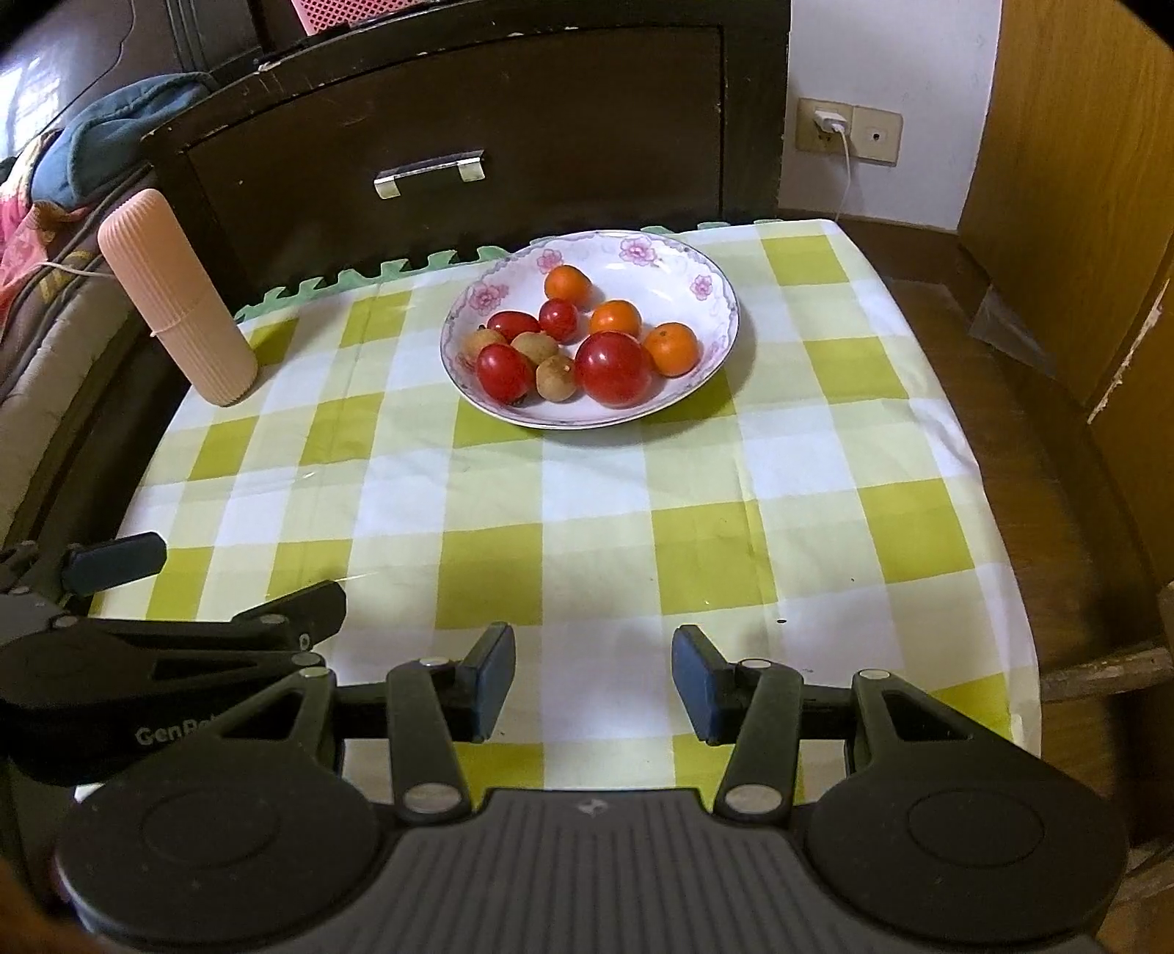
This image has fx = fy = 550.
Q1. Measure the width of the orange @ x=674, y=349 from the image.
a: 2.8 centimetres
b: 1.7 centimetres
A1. a

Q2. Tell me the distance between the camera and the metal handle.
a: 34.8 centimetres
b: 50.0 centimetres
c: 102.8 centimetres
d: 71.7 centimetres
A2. a

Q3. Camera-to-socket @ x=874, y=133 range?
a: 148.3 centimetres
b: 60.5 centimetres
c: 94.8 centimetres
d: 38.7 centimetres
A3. b

